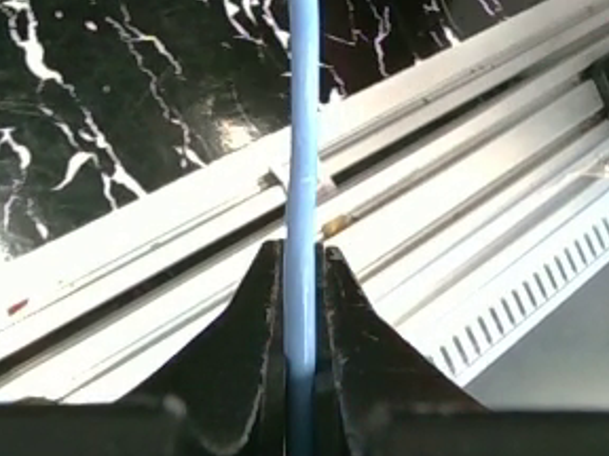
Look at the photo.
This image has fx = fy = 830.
**As seen in the photo, which lies farther from the camera: the spot at pixel (457, 142) or the spot at pixel (250, 332)?**
spot at pixel (457, 142)

**Compare the depth of the spot at pixel (170, 374) and the spot at pixel (603, 47); which is closer to the camera?**
spot at pixel (170, 374)

**Based on this photo, what's the distance between the spot at pixel (603, 47) and the spot at pixel (267, 222), in centimeters?**
30.7

**What's farther from the viewpoint: the spot at pixel (237, 343) or the spot at pixel (267, 222)?**
spot at pixel (267, 222)

**Is the separation between the spot at pixel (216, 117) and the camera under 21 cm? True or false?**
false

